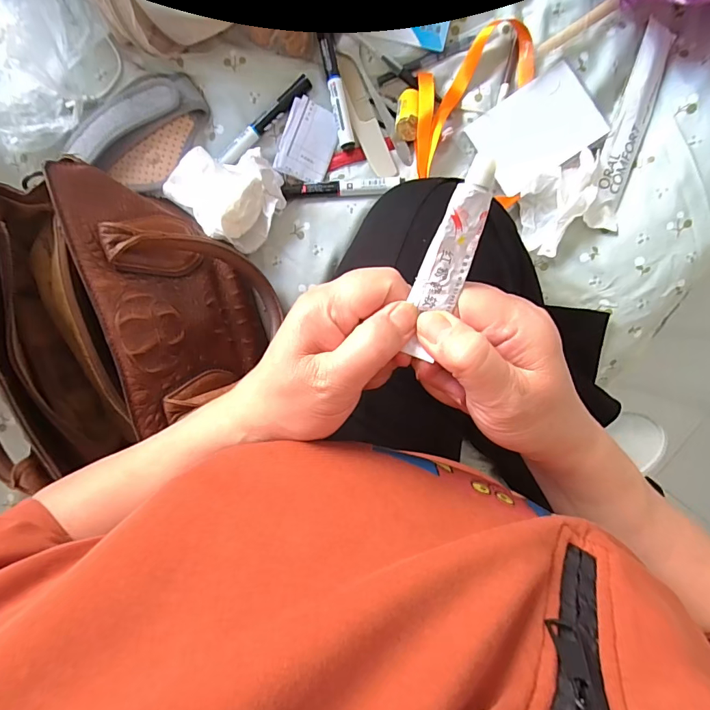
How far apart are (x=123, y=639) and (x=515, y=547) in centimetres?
14.6

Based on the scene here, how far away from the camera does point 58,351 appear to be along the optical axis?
414 millimetres

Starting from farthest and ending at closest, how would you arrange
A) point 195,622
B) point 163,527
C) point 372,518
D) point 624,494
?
1. point 624,494
2. point 372,518
3. point 163,527
4. point 195,622

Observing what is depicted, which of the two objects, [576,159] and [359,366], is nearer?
[359,366]

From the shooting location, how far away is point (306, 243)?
18.13 inches

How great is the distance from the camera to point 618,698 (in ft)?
0.48

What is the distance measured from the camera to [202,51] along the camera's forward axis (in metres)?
0.46

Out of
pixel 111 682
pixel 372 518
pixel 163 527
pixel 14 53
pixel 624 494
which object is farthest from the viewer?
pixel 14 53

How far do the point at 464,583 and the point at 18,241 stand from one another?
1.519 ft

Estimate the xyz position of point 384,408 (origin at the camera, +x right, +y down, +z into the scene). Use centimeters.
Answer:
(2.6, 4.7, 37.9)

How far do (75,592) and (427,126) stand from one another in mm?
466

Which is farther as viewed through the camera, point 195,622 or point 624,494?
point 624,494

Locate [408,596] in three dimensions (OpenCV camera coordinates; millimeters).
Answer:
(18, 83, 146)

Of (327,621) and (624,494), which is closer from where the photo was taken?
(327,621)

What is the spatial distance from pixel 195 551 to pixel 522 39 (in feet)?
1.76

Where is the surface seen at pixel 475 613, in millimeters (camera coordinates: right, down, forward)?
(43, 92, 152)

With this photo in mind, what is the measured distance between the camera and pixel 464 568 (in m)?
0.16

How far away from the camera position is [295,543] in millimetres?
171

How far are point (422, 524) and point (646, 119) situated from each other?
0.50m

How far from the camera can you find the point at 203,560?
0.513ft

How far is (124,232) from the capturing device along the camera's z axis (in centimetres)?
36.0

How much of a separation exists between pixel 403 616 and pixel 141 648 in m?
0.08

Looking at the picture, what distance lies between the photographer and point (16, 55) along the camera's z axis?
402 millimetres
